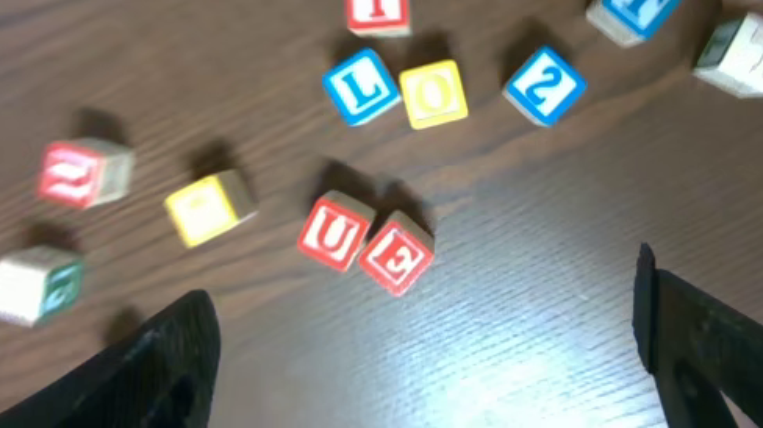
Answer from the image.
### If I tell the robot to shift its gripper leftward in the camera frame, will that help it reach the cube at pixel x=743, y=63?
no

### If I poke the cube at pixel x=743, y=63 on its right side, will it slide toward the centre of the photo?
yes

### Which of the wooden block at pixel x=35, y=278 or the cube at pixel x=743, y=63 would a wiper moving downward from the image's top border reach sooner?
the cube

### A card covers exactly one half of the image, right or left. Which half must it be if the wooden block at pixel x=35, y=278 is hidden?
left

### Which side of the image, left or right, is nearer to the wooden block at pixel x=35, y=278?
left

